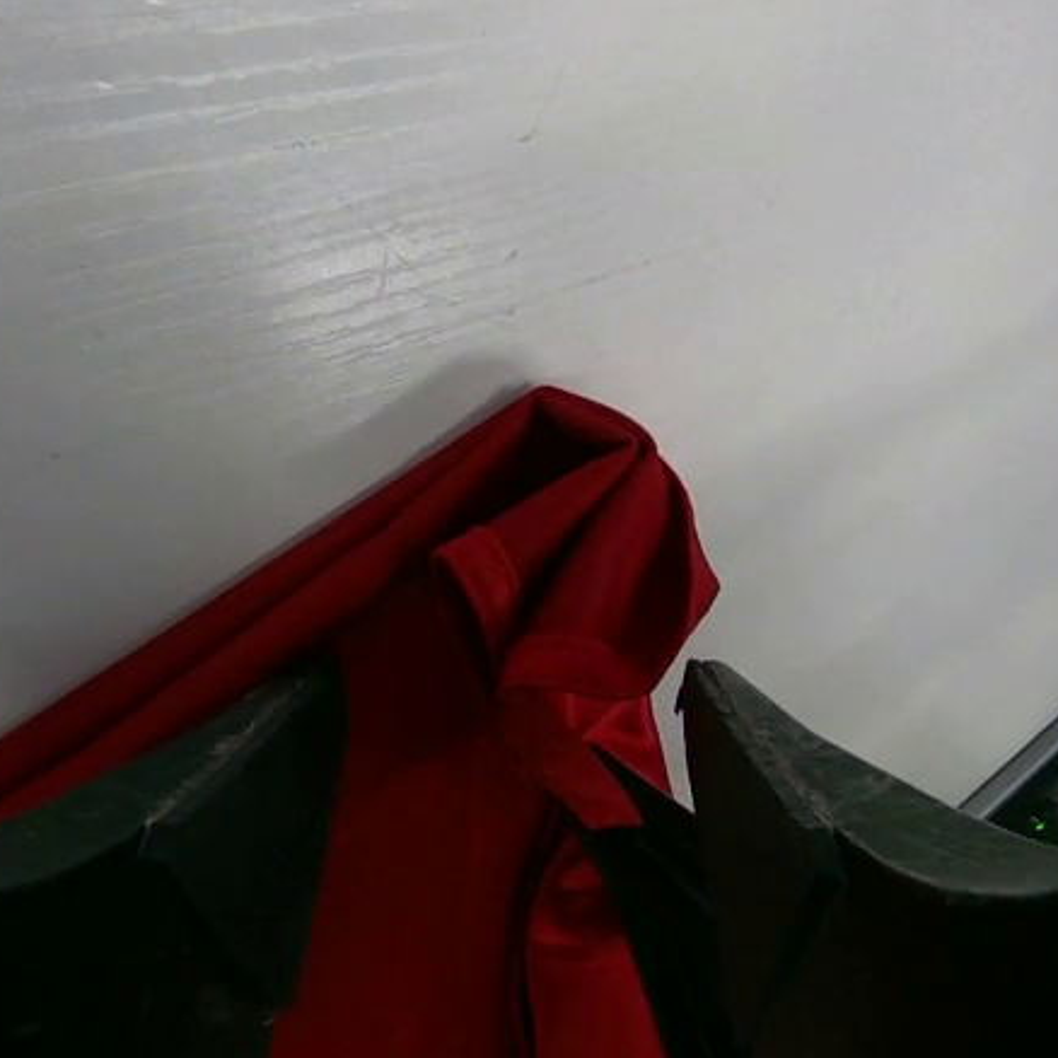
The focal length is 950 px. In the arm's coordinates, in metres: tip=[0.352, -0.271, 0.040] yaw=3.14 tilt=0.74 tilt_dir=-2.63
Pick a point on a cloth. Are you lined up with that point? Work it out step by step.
Cloth: pixel (508, 595)
Where the gripper would land if lowered straight down: (513, 674)
Error right in the image ≈ 0.001 m
Error up in the image ≈ 0.014 m
Image right, in the arm's axes = (cos(yaw), sin(yaw)) = (cos(3.14), sin(3.14)) = (-1.000, 0.002)
Image up, in the arm's axes = (-sin(yaw), cos(yaw)) = (-0.002, -1.000)
Move = error right · image right + error up · image up = 0.001 · (-1.000, 0.002) + 0.014 · (-0.002, -1.000) = (-0.001, -0.014) m
Goal = tip + move = (0.352, -0.271) + (-0.001, -0.014) = (0.351, -0.285) m
Distance to move = √((-0.001)² + (-0.014)²) = 0.014 m
Lined up (within 0.02 m)? 0.014 < 0.02, so yes
